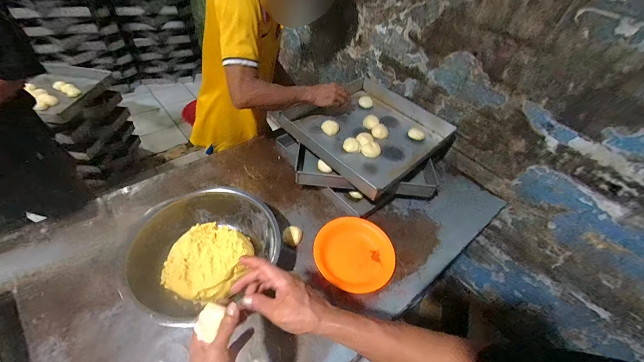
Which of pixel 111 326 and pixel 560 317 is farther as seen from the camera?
pixel 560 317

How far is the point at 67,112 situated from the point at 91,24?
95.9cm

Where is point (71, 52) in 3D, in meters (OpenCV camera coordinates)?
(-1.879, -0.965, 2.068)

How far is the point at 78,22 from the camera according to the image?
1987 mm

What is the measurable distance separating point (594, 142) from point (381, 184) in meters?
0.581

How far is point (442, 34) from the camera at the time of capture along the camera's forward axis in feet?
3.139

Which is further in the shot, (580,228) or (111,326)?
(580,228)

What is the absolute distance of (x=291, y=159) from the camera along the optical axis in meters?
1.030

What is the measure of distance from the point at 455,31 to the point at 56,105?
1.983 metres

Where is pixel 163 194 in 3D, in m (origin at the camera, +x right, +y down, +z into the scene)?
(-0.512, 0.044, 0.890)

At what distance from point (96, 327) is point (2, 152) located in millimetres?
574

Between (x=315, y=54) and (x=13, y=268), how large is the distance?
1.447 m

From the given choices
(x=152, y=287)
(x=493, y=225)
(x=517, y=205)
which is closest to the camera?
(x=152, y=287)

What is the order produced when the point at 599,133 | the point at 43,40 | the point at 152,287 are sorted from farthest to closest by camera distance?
the point at 43,40, the point at 599,133, the point at 152,287

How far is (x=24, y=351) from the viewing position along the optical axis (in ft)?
1.914

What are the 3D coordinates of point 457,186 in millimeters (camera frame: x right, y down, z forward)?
(548, 22, 1112)

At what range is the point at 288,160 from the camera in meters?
1.037

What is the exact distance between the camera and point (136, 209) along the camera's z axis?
33.29 inches

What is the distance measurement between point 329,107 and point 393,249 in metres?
0.529

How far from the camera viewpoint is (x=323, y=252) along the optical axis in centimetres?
76.3

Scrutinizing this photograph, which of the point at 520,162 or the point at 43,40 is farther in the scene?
the point at 43,40

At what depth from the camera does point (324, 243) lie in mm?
774

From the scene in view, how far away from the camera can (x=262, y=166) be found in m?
1.023
